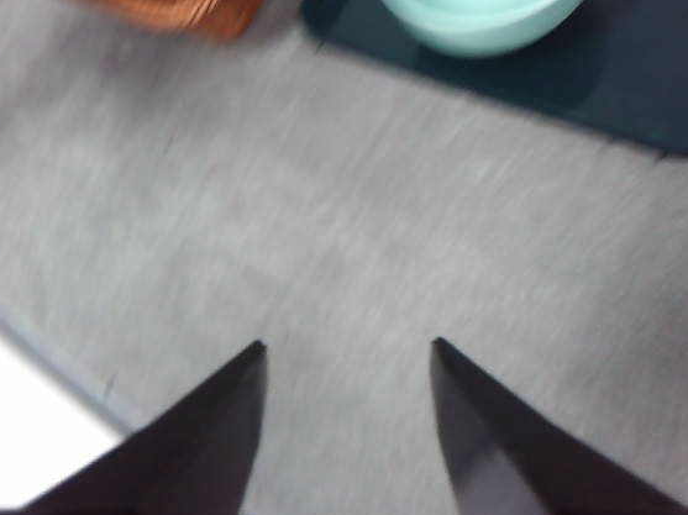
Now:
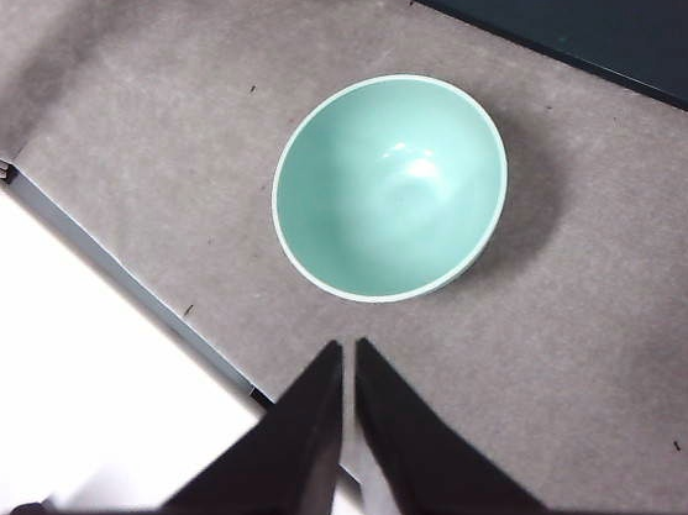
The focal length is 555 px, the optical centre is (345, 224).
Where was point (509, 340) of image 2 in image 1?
hidden
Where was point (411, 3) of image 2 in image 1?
[317, 49]
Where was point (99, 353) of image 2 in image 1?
[19, 443]
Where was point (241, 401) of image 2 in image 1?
hidden
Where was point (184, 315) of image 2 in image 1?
[105, 391]
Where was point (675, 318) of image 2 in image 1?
[599, 340]
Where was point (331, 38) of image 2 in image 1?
[242, 91]
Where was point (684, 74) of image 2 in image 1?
[581, 94]
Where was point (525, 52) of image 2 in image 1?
[429, 87]
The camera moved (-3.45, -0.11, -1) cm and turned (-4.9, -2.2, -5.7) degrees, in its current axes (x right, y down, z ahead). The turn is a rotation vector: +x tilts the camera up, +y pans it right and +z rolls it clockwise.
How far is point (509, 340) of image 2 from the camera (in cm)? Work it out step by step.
Same point in image 1: hidden, so can't triangulate
Estimated depth ≈ 28.5 cm
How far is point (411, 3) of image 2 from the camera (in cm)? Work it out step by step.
Same point in image 1: (317, 49)
Lens distortion: small
With the camera's turn undone = (317, 49) rotated by (4.9, 2.2, 5.7) degrees = (358, -5)
Parallax in x = 358 - 411 = -53 px
Pixels from centre = 358 - 345 = 13 px
Depth = (focal length × move right - pixels from centre × move ahead) / parallax = (555 × (-3.45) - 13 × (-1)) / (-53) = (-1914.75 - (-13)) / (-53) = -1901.75 / (-53) = 35.9 cm
